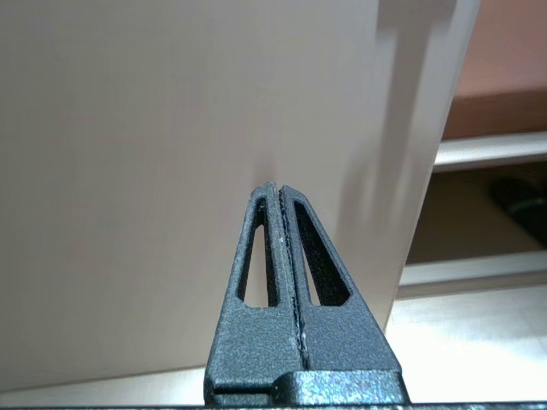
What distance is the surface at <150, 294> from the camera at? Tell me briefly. Approximately 62.8 cm.
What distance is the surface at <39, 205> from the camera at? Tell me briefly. Approximately 46.9 cm.
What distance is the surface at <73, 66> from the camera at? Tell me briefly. Approximately 36.1 cm.
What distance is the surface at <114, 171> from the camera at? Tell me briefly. Approximately 45.0 cm.
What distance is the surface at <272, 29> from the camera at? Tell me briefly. Approximately 36.8 cm.
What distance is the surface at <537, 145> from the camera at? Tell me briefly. Approximately 65.3 cm.
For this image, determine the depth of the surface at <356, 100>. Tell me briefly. Somewhere near 43.4 cm.
